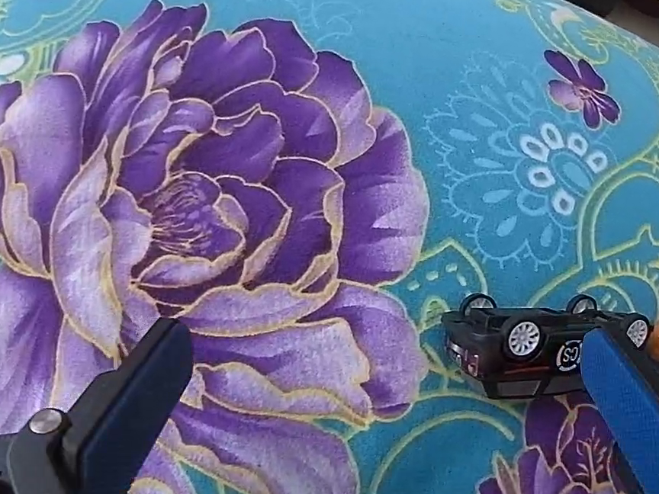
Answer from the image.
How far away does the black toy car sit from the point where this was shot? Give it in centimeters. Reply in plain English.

Somewhere near 12 cm.

